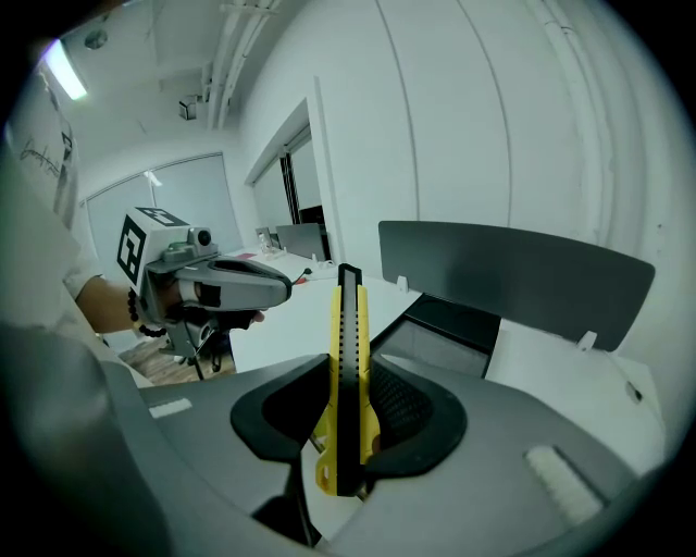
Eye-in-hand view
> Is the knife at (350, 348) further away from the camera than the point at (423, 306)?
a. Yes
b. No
b. No
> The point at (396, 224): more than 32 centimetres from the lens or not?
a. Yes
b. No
a. Yes
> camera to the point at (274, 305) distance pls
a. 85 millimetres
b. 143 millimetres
b. 143 millimetres
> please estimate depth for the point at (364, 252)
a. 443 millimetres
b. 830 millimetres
b. 830 millimetres
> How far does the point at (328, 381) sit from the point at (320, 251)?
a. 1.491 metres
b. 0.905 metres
b. 0.905 metres
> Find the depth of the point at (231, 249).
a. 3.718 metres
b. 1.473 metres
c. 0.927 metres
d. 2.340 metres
d. 2.340 metres
